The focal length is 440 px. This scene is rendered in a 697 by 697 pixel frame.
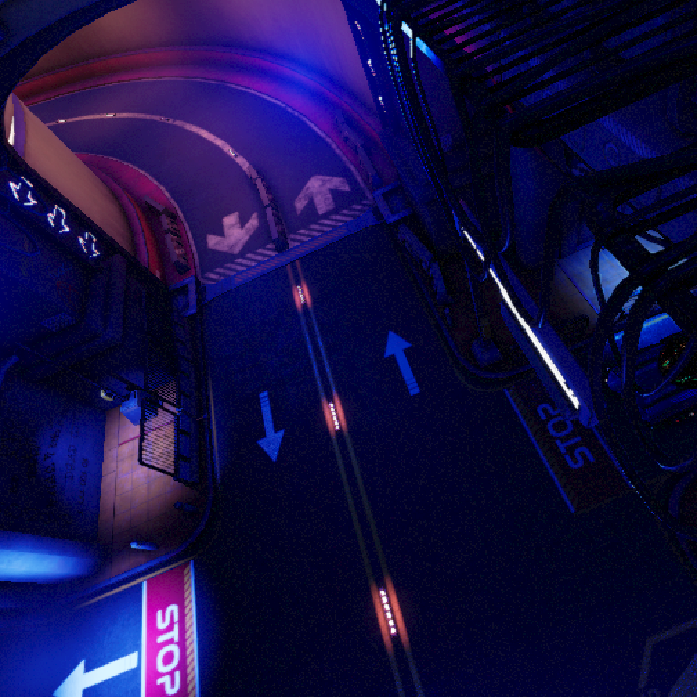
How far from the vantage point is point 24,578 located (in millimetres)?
15174

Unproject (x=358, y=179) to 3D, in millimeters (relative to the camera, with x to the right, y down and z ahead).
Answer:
(612, -8925, 22506)

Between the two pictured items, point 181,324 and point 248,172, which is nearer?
point 181,324

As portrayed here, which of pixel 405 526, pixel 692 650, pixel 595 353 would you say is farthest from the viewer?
pixel 405 526

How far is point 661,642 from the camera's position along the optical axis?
1060 cm

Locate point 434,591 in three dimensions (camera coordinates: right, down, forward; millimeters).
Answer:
(2488, 6724, 12839)

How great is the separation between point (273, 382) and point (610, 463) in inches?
478

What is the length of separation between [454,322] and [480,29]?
33.2 feet

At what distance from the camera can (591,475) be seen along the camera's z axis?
12667 mm

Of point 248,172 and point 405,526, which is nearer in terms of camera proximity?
point 405,526

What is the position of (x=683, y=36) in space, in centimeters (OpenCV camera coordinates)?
(197, -183, 230)

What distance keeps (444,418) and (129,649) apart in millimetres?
12218

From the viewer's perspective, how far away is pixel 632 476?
276cm

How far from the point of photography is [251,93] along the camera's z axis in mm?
31048

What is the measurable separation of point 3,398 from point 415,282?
15101 millimetres

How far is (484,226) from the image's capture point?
3.32 metres

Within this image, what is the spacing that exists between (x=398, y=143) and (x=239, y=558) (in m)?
15.4

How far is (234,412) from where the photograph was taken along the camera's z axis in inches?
714

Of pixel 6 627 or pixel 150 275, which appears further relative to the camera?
pixel 150 275

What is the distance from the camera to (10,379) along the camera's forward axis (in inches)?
651

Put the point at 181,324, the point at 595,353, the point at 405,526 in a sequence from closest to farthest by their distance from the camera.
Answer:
the point at 595,353 < the point at 405,526 < the point at 181,324

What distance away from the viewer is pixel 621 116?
498cm

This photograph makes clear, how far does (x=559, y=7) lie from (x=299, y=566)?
595 inches
